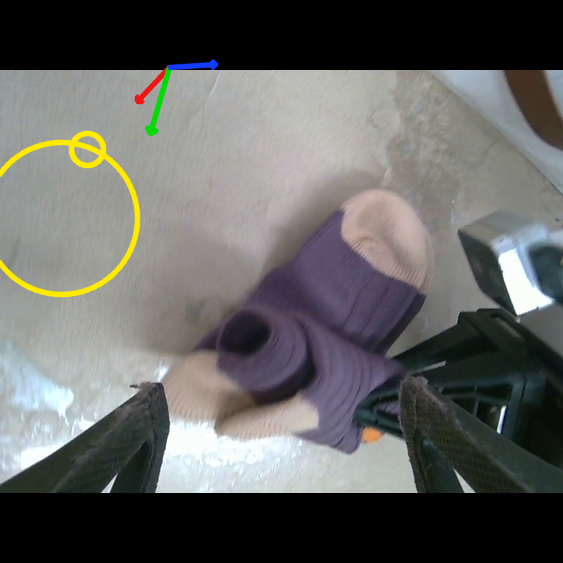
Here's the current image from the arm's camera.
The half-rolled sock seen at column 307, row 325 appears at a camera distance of 0.147 m.
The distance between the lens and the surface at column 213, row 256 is 0.165 m.
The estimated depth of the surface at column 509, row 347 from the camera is 0.167 m.
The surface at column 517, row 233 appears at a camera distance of 0.150 m.
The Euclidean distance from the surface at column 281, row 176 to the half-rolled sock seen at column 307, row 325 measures 0.081 m.
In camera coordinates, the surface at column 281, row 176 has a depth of 0.179 m.
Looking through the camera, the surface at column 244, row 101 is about 0.167 m away.
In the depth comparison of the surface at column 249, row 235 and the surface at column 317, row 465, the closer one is the surface at column 249, row 235.
